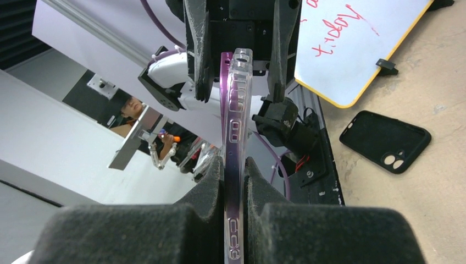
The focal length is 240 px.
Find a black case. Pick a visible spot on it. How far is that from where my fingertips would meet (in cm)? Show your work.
Where the fingertips would meet: at (234, 160), depth ≈ 15.0 cm
Black case: at (377, 136), depth ≈ 39.9 cm
Ahead = object depth - fingertip depth = 39.9 - 15.0 = 24.9 cm
Right of the fingertips ≈ 23.8 cm
Down from the fingertips ≈ -1.5 cm
Straight-line distance = sqrt(ahead^2 + right^2 + down^2) = sqrt(24.9^2 + 23.8^2 + (-1.5)^2) = 34.5 cm
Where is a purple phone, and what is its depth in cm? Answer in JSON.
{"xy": [235, 93], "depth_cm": 9.9}
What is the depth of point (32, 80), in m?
2.791
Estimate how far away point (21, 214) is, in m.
2.141
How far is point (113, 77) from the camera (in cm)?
103.7
